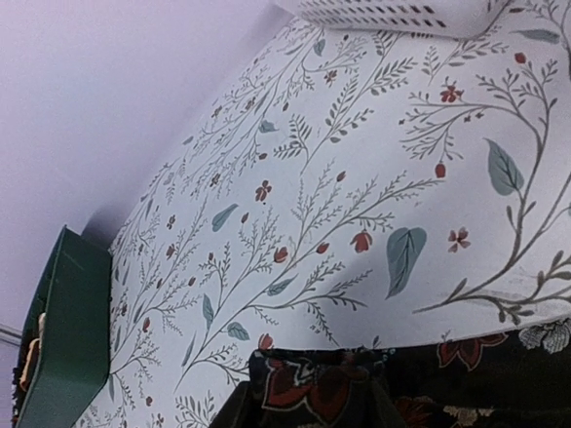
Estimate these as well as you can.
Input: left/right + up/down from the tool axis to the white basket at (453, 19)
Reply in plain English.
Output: Translate 8 cm to the right and 13 cm up.
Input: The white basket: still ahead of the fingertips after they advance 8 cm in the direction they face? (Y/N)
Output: Y
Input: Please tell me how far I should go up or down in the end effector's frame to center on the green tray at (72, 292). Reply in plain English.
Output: The gripper's vertical error to the green tray at (72, 292), expressed in its own frame, is 12 cm down.
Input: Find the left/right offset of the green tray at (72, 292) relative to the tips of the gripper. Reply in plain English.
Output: It's 28 cm to the left.
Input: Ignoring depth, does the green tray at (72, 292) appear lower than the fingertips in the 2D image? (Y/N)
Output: N.
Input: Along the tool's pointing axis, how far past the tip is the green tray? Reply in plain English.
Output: Looks like 19 cm.
